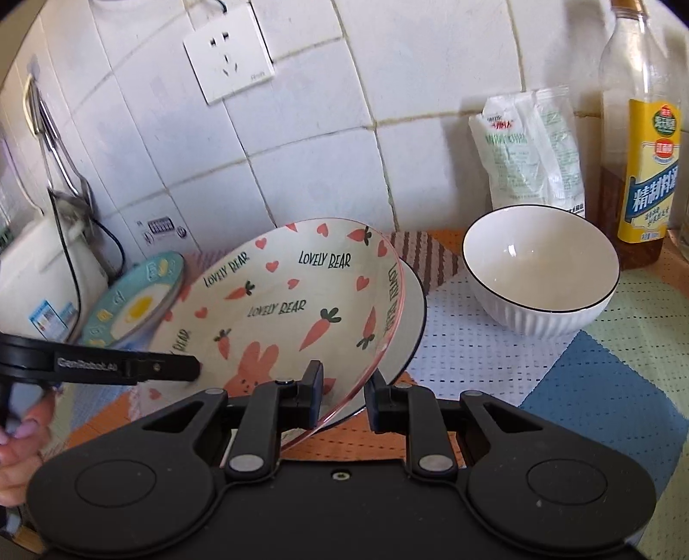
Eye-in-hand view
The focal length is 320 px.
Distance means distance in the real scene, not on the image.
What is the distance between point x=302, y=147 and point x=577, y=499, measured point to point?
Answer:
Best guess: 34.2 centimetres.
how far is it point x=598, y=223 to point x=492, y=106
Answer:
Best guess: 15.3 centimetres.
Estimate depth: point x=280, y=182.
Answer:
About 34.3 centimetres.
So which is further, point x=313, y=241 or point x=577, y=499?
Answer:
Point x=313, y=241 sits farther back.
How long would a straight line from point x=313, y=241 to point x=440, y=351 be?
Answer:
12.1 centimetres
